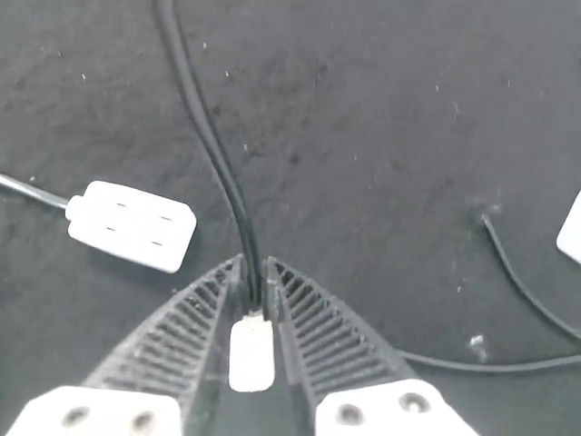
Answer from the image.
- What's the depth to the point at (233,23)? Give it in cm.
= 23
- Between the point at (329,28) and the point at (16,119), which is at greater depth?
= point at (329,28)
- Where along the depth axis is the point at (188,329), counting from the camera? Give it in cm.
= 9
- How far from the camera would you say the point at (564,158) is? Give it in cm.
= 23
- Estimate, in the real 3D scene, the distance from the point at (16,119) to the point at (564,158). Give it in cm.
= 29
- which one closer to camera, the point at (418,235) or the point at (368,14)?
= point at (418,235)
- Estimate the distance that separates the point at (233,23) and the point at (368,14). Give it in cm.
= 8
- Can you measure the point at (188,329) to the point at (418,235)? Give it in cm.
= 15
